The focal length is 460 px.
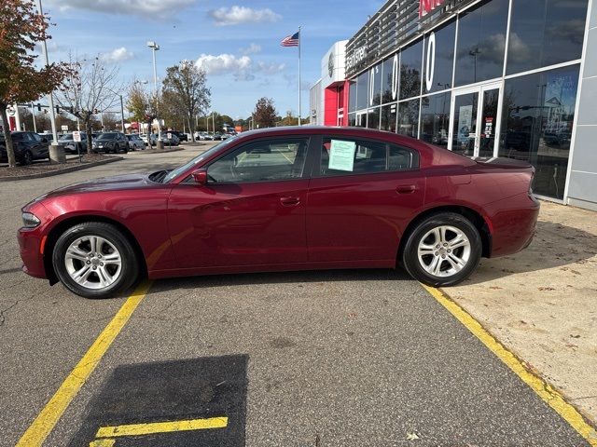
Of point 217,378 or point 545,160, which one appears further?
point 545,160

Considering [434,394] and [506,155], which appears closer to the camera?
[434,394]

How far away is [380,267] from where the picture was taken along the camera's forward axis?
4.68m

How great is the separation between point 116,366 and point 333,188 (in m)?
2.33

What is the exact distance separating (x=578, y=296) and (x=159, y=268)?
3.90 m

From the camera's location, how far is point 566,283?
461 centimetres

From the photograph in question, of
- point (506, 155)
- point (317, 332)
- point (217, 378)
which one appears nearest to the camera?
point (217, 378)

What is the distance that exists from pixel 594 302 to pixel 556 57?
247 inches

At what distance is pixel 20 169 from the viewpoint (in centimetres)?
1733

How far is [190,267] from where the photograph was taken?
14.1 ft

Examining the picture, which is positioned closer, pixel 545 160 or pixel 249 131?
pixel 249 131

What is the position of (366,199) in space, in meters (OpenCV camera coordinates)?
(0.63, -0.22, 4.29)

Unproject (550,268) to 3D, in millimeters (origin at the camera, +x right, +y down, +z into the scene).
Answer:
(2790, 500, 5086)

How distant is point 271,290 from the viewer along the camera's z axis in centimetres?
448

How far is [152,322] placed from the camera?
12.5ft

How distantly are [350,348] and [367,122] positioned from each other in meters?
21.2

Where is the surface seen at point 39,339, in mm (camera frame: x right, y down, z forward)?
(-1999, 897, 3553)

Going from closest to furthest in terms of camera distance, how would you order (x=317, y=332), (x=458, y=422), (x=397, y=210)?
(x=458, y=422), (x=317, y=332), (x=397, y=210)

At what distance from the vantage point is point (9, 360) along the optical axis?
127 inches

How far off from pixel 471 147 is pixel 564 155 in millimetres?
3390

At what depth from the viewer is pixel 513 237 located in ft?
14.9

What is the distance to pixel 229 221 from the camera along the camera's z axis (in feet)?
13.7

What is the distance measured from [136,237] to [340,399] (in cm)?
243
